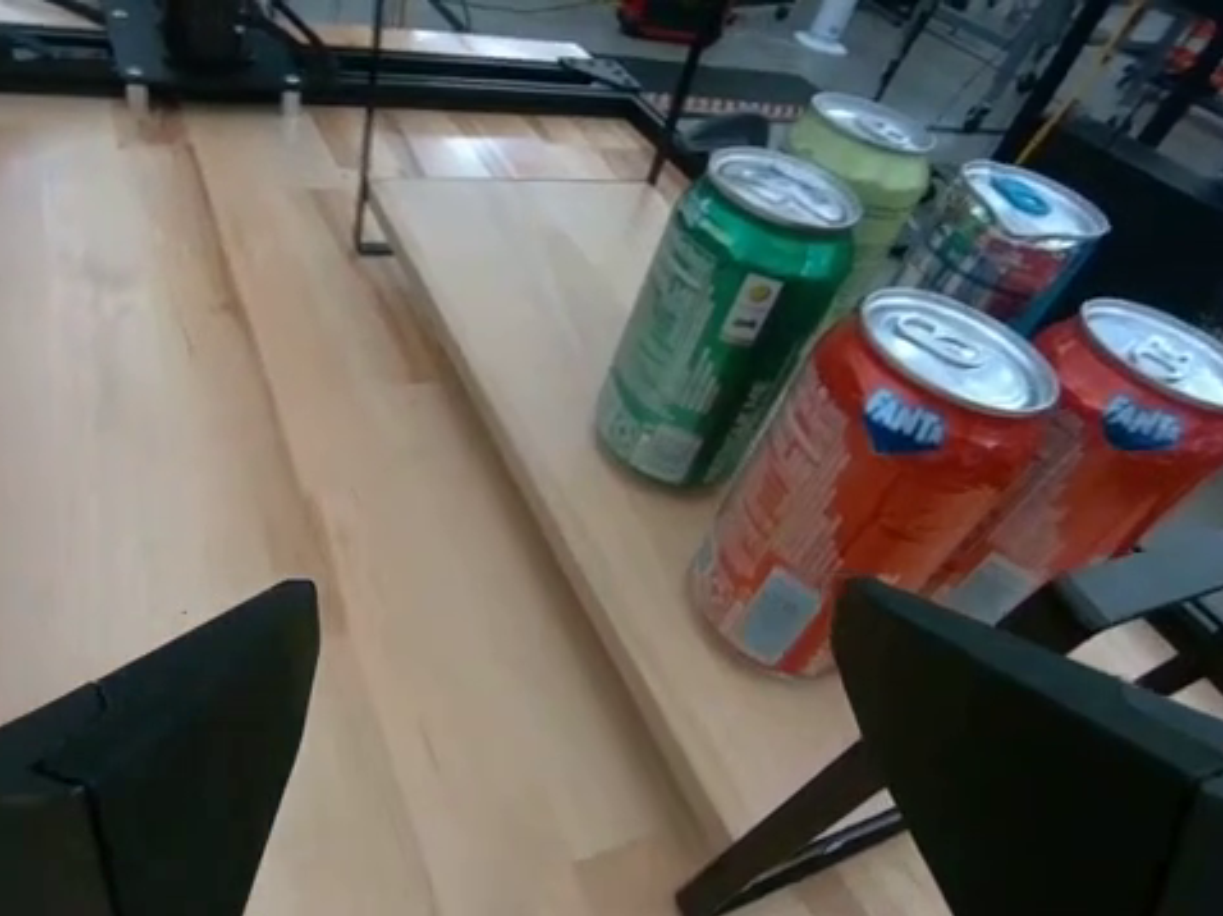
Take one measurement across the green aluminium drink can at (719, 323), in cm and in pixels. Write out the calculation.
Physical size ≈ 12.9 cm
Edges: (645, 474), (801, 160)
Size in the image = sqrt((801 - 645)^2 + (474 - 160)^2) = 351 px
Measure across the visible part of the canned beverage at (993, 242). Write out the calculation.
Physical size ≈ 5.1 cm
Edges: (937, 208), (1063, 286)
Size in the image = sqrt((1063 - 937)^2 + (286 - 208)^2) = 148 px
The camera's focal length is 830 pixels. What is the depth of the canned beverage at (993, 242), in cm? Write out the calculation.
Depth = focal length * physical size / size in the image = 830 * 5.1 / 148 = 28.6 cm
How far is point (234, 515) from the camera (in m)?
0.344
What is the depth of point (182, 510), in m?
0.341
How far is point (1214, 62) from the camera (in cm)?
238.5
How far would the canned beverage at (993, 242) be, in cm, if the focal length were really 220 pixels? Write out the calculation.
Depth = focal length * physical size / size in the image = 220 * 5.1 / 148 = 7.6 cm
